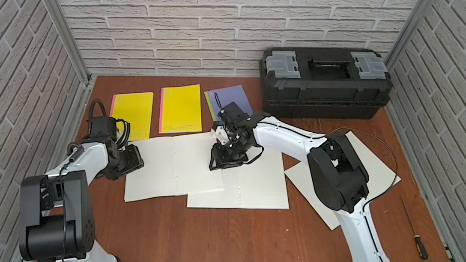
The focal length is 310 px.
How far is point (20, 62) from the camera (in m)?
0.863
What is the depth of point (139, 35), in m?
1.126
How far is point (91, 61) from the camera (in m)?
1.214
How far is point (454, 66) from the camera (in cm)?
88.7
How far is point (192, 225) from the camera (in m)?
0.875
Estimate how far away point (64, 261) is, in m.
0.501
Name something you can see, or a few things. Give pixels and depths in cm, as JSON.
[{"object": "black plastic toolbox", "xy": [297, 82], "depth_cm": 98.7}, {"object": "black screwdriver", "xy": [419, 245], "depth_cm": 83.1}]
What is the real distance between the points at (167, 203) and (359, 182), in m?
0.543
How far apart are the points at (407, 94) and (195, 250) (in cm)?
89.8
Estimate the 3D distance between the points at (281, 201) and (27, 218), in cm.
65.6
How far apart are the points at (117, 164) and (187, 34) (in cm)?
54.4
